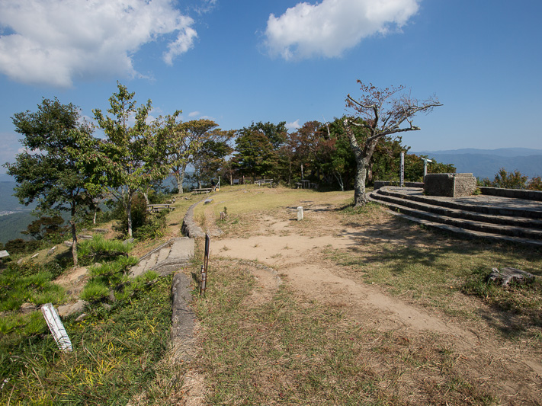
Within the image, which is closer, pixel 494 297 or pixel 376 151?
pixel 494 297

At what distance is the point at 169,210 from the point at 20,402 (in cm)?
1486

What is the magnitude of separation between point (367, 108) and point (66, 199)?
1269 cm

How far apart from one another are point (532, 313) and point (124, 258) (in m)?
5.61

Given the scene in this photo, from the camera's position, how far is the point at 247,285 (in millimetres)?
4714

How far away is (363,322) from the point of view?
329 cm

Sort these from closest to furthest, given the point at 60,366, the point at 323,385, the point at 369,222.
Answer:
the point at 323,385 → the point at 60,366 → the point at 369,222

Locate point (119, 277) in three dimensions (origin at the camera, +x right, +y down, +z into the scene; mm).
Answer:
(-2238, 1105, 4093)

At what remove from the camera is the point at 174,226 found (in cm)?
1209

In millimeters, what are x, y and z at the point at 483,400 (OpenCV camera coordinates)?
(1645, 1525, 2033)

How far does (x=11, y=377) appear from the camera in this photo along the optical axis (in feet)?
8.40

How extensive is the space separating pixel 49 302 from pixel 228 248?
4479 mm

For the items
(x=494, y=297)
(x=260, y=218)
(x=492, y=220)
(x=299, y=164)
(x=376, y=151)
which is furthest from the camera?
(x=299, y=164)

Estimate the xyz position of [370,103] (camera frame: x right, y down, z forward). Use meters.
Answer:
(4.03, -4.02, 10.75)

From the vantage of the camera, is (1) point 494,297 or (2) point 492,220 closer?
(1) point 494,297

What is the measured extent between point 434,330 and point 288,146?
25.8m

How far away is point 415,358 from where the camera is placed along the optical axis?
102 inches

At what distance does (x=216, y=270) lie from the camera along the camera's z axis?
18.0 feet

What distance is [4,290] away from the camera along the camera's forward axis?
3882 mm

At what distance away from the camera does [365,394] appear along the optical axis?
2.19 meters

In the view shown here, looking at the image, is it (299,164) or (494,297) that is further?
(299,164)

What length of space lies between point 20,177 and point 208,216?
24.1 ft

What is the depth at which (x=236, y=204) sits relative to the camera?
53.4ft
